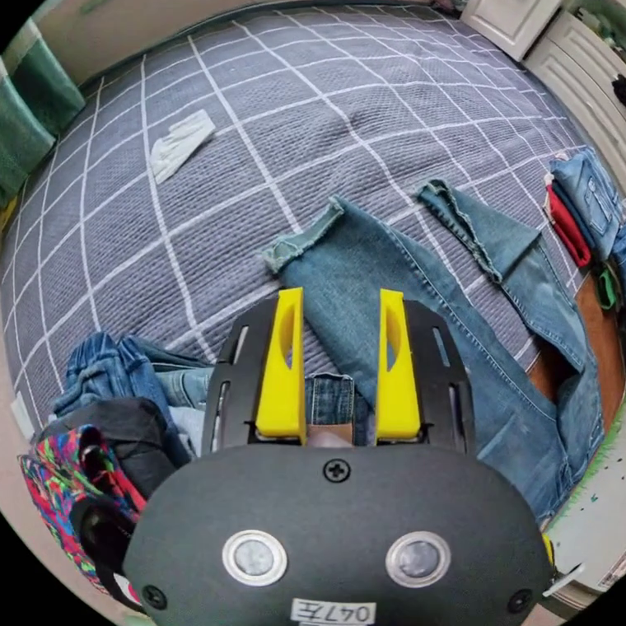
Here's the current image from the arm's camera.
How far away from the viewer does pixel (329, 379) sit?
Maybe 0.306 meters.
Hey, which is nearer the camera, pixel (488, 343) or pixel (426, 96)?
Pretty sure it's pixel (488, 343).
what's the real distance pixel (221, 131) to pixel (426, 96)
My estimate is 0.553 meters.
